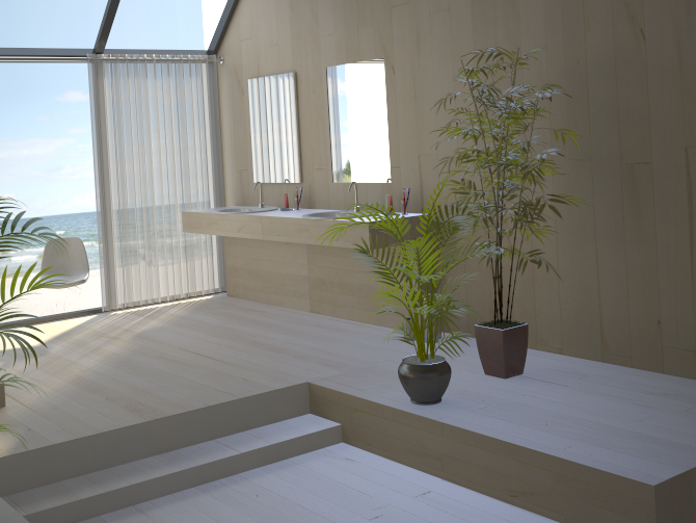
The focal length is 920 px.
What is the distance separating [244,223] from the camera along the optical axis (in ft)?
22.7

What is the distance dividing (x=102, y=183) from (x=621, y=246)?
4.11 m

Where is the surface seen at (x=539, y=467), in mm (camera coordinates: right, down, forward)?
(767, 819, 3901)

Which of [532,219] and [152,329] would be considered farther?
[152,329]

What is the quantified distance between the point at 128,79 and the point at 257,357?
2.88 m

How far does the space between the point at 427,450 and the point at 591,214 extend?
1.66m

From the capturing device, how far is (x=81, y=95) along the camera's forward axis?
55.7 feet

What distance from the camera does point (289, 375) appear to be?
5237 millimetres

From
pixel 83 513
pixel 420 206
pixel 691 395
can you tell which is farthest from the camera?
pixel 420 206

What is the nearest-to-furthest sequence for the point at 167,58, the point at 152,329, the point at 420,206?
the point at 420,206
the point at 152,329
the point at 167,58

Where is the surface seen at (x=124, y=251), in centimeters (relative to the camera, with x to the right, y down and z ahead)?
(-184, -8, 749)

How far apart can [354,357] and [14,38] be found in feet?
43.5

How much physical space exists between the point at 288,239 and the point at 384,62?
1.41 m

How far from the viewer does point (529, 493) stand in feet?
13.0

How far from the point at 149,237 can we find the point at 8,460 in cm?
365

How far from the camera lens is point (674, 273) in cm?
483

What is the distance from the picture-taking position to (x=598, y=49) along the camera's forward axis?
4.96m

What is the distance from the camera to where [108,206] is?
7338 millimetres

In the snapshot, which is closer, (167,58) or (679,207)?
(679,207)

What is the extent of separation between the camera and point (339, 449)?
481 cm

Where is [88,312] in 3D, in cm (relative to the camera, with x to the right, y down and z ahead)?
(-209, 41, 740)

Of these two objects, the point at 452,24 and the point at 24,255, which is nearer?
the point at 452,24

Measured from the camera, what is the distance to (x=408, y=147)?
620 cm
